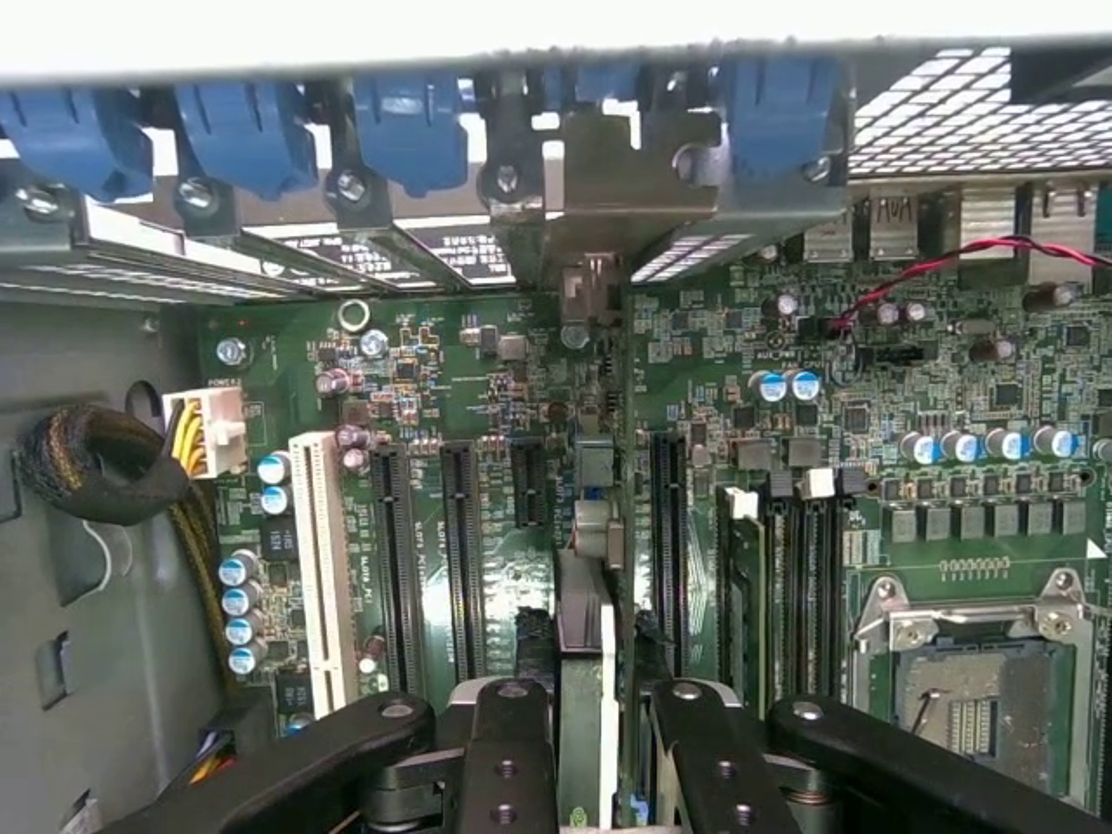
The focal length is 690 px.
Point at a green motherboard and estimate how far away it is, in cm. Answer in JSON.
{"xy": [433, 374], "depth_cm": 20.0}
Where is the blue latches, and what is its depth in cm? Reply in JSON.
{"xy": [416, 131], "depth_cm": 7.7}
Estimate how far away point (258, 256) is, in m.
0.113
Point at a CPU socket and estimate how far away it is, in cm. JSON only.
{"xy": [973, 668], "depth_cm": 21.2}
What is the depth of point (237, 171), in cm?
7.9
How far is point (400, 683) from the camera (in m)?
0.208
